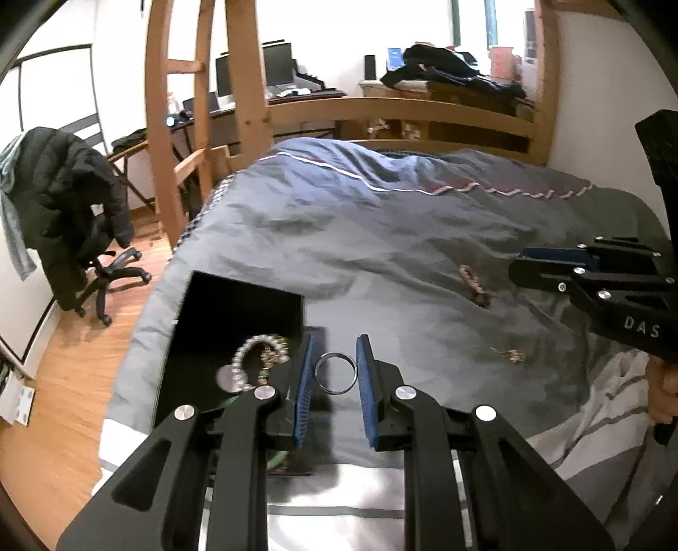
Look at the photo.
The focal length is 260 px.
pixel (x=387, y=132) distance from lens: 1.469 m.
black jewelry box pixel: (x=237, y=310)
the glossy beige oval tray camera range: Not in frame.
